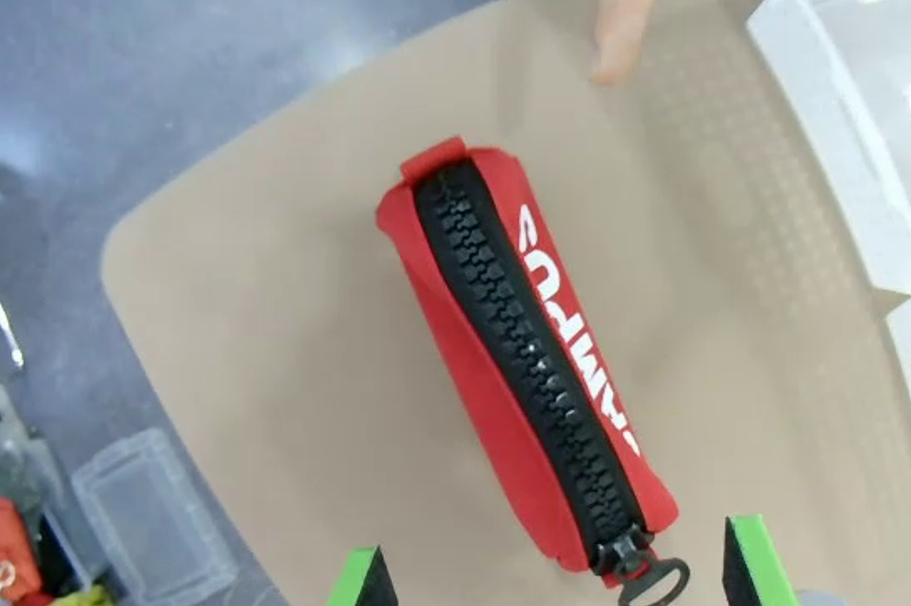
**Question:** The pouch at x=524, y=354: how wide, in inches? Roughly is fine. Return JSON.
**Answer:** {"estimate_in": 3}

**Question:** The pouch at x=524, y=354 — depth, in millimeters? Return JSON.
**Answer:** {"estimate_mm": 226}

